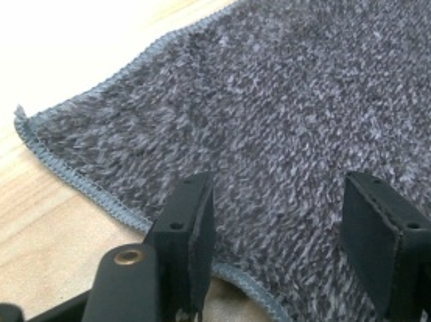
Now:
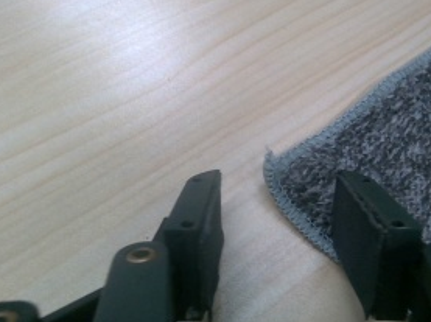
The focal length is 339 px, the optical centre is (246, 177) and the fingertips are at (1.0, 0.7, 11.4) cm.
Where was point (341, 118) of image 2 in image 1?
[113, 75]
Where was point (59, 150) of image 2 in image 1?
out of view
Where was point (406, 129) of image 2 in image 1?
[170, 76]
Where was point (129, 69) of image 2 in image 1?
out of view
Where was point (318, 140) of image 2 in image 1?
[85, 96]
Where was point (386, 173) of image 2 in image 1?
[144, 115]
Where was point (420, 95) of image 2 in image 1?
[188, 48]
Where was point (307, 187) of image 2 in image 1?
[65, 135]
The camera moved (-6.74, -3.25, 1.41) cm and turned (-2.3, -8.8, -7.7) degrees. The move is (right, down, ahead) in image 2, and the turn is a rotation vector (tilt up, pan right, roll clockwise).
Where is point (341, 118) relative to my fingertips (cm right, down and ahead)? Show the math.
Match in image 1: (113, 75)
Lens distortion: small
With the camera's turn undone = (113, 75) rotated by (2.3, 8.8, 7.7) degrees = (184, 52)
Disparity in x = 184 - 341 = -157 px
Pixels from centre = 184 - 246 = -62 px
Depth = (focal length * move right - pixels from centre * move ahead) / disparity = (339 * (-6.74) - (-62) * 1.41) / (-157) = (-2284.86 - (-87.42)) / (-157) = -2197.44 / (-157) = 14.0 cm
Right of the camera = (x - centre x) * depth / focal length = (341 - 246) * 14.0 / 339 = 3.9 cm
Down from the camera = (y - centre y) * depth / focal length = (118 - 177) * 14.0 / 339 = -2.4 cm
From the fingertips = (right, down, depth) - fingertips = (3.9, -2.4, 14.0) - (1.0, 0.7, 11.4) = (2.9, -3.1, 2.6) cm
Between the fingers? no
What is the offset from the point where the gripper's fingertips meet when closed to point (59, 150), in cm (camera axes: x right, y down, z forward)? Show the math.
Match in image 1: out of view, so can't triangulate
Depth ~ 12.7 cm
Right of the camera = (x - centre x) * depth / focal length = (59 - 246) * 12.7 / 339 = -7.0 cm
Down from the camera = (y - centre y) * depth / focal length = (150 - 177) * 12.7 / 339 = -1.0 cm
From the fingertips = (right, down, depth) - fingertips = (-7.0, -1.0, 12.7) - (1.0, 0.7, 11.4) = (-8.0, -1.7, 1.3) cm
Between the fingers? no
